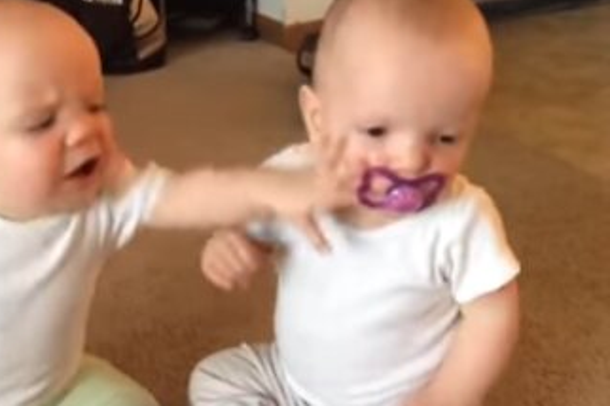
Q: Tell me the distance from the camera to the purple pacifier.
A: approx. 1.31 m
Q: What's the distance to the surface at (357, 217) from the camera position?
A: approx. 1.37 m
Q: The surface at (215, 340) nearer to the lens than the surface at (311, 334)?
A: no
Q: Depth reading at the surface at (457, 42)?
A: approx. 1.28 m
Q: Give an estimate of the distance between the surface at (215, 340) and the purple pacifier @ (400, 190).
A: approx. 0.46 m
